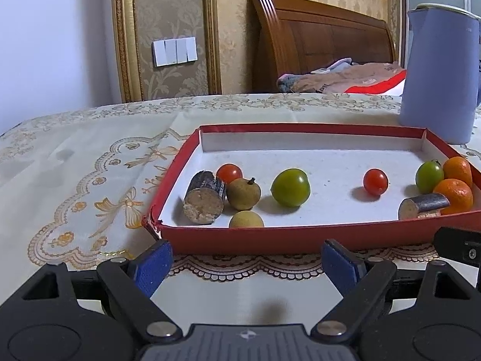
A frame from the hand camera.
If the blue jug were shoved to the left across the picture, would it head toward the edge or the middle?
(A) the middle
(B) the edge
A
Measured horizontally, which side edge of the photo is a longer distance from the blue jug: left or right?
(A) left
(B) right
A
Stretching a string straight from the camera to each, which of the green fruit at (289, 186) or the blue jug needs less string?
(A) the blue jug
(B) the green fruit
B
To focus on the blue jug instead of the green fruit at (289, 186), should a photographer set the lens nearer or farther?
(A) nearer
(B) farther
B
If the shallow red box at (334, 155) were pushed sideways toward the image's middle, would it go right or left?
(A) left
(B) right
A
